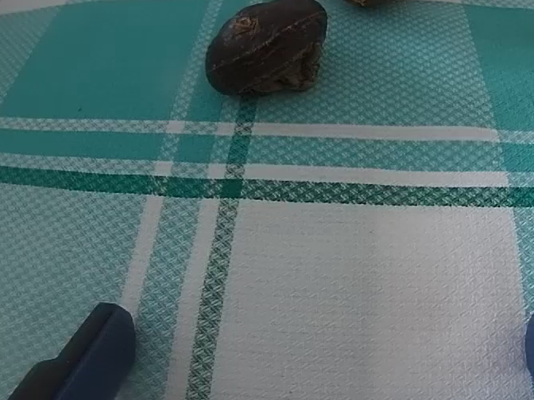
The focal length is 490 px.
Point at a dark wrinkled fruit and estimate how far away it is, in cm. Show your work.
Location: (267, 46)
Endpoints: (207, 51), (324, 40)
Apparent span = √((324 - 207)² + (51 - 40)²) = 118 px
True span ≈ 3.6 cm
Distance = focal length · true span / apparent span = 490 · 3.6 / 118 = 14.9 cm
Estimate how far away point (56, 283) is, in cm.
11.8
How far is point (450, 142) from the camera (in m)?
0.14
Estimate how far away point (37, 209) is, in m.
0.13
